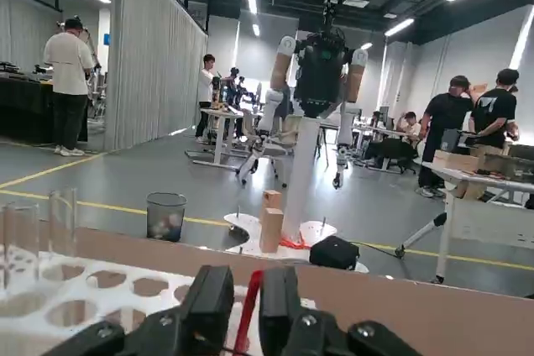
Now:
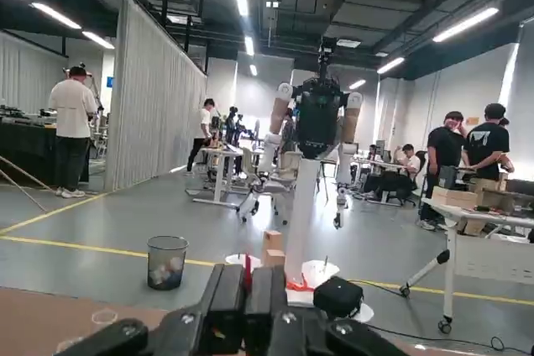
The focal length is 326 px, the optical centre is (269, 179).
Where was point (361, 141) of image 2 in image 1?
[364, 108]
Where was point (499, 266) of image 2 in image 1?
[495, 230]
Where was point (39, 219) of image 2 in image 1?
[38, 176]
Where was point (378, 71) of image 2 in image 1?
[385, 34]
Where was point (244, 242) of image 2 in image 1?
[244, 202]
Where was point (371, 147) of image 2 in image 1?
[374, 114]
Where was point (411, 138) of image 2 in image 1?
[416, 106]
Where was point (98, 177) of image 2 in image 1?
[97, 137]
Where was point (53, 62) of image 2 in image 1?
[46, 16]
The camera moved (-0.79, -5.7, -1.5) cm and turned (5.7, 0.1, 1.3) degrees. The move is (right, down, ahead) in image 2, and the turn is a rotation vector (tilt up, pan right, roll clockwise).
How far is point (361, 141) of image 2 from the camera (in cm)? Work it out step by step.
Same point in image 1: (364, 108)
Lens distortion: small
Corrected for the turn = (364, 108) rotated by (-5.7, -0.1, -1.3) degrees = (361, 139)
Parallax in y = 139 - 141 = -2 px, too small to triangulate
Estimated depth: about 722.1 cm
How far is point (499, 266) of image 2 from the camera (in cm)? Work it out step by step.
Same point in image 1: (495, 230)
Lens distortion: small
Corrected for the turn = (495, 230) rotated by (-5.7, -0.1, -1.3) degrees = (500, 258)
Parallax in y = 258 - 266 = -8 px, too small to triangulate
Estimated depth: about 204.1 cm
